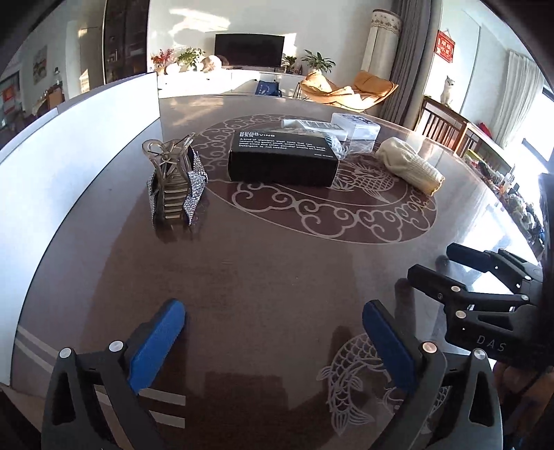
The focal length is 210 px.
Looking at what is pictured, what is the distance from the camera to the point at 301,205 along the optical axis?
0.644 ft

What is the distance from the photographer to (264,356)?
0.108 metres

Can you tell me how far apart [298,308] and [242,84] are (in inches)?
113.59

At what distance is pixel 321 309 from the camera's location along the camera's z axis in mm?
131

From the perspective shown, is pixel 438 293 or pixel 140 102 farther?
pixel 140 102

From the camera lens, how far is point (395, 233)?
188 millimetres

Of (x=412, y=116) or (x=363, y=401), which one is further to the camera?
(x=412, y=116)

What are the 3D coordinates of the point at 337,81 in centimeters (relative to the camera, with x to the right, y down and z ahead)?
(88.6, -214.8, 220.7)

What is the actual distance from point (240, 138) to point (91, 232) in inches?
6.97

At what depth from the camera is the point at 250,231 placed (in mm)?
168

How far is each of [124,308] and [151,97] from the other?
37.8cm

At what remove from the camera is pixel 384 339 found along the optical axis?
0.269 ft

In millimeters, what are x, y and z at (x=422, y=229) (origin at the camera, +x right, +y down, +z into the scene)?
(172, -10, 200)

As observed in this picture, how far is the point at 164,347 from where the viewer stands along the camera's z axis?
83 millimetres

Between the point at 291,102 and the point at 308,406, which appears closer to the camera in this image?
the point at 308,406

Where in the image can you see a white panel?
(76,145)

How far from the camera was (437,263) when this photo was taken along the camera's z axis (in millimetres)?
169

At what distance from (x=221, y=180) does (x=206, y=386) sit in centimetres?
18.4
